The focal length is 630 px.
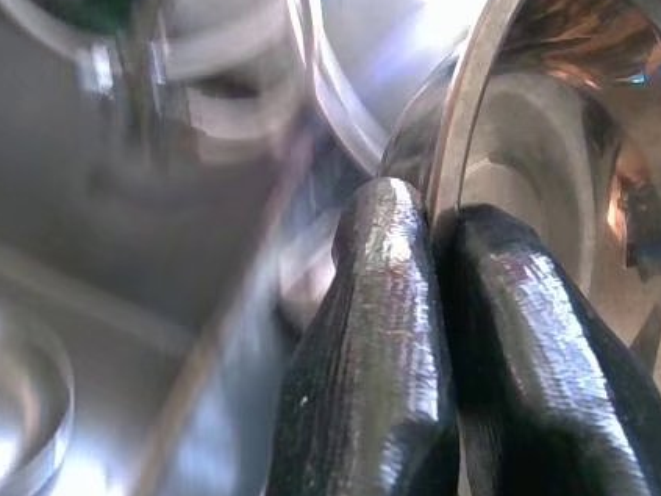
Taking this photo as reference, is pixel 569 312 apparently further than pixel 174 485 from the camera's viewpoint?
No

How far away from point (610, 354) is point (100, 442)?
46.4 centimetres

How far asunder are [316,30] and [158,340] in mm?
307

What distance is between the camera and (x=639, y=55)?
0.151 metres

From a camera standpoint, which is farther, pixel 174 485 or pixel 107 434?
pixel 107 434

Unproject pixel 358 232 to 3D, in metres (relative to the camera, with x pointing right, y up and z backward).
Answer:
(0.004, 0.002, -0.078)

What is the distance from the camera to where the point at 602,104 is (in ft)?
0.531

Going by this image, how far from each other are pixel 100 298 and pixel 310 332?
528 millimetres

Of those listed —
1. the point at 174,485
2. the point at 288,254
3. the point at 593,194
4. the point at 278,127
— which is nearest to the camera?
the point at 593,194

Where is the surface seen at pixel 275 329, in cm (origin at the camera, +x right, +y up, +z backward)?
(-2.4, -3.5, -28.0)

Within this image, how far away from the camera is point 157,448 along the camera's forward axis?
8.60 inches

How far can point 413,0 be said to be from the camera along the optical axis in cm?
42.5

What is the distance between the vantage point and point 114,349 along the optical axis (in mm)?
522

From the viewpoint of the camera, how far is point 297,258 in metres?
0.303

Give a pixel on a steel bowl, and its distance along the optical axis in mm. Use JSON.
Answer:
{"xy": [652, 136], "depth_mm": 165}

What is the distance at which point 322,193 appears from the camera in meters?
0.376

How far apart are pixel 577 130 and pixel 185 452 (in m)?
0.162

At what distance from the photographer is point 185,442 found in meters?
0.222
